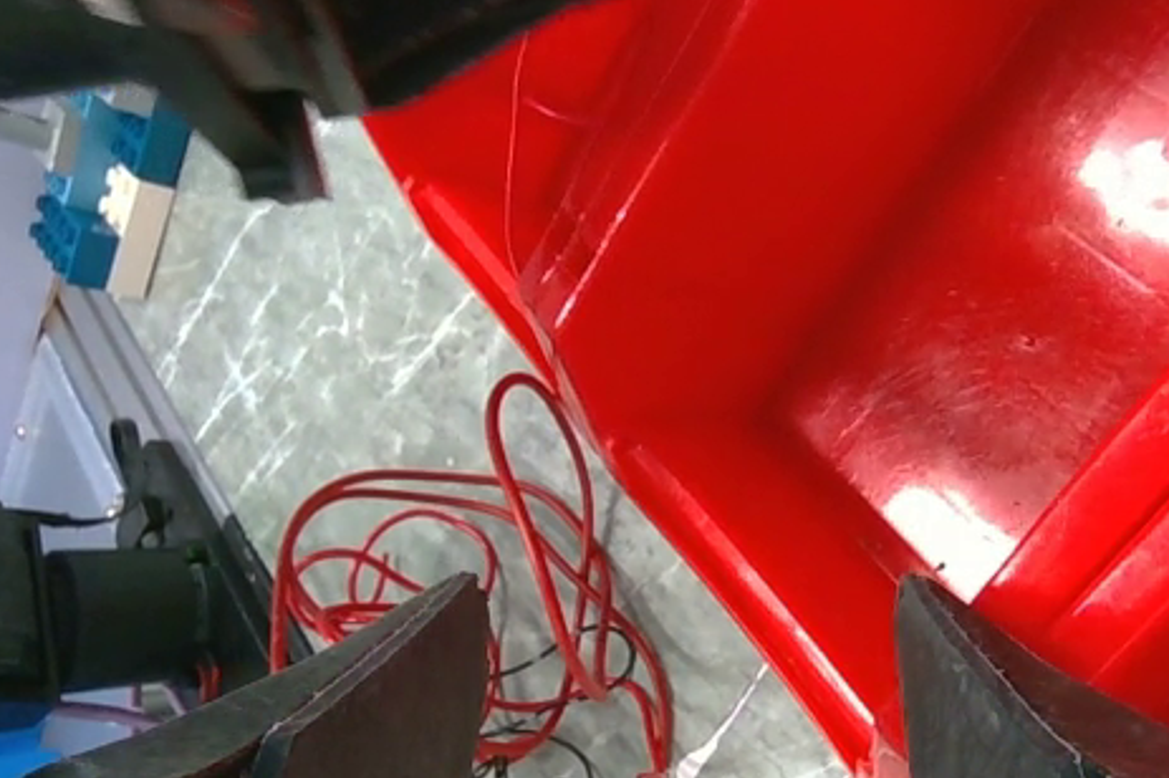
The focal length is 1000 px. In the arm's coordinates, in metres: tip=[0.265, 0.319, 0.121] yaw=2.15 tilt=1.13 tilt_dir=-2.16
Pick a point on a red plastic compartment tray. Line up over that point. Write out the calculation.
Red plastic compartment tray: at (1013, 238)
Where the gripper would land: (993, 592)
Error right in the picture ≈ 0.009 m
Error up in the picture ≈ 0.080 m
Picture right, in the arm's axes = (cos(yaw), sin(yaw)) = (cos(2.15), sin(2.15)) = (-0.547, 0.837)
Picture up, in the arm's axes = (-sin(yaw), cos(yaw)) = (-0.837, -0.547)
Move = error right × picture right + error up × picture up = 0.009 × (-0.547, 0.837) + 0.080 × (-0.837, -0.547) = (-0.072, -0.036) m
Goal = tip + move = (0.265, 0.319) + (-0.072, -0.036) = (0.193, 0.283) m
Distance to move = √((-0.072)² + (-0.036)²) = 0.080 m
Lined up already (within 0.02 m)? 0.080 ≥ 0.02, so no
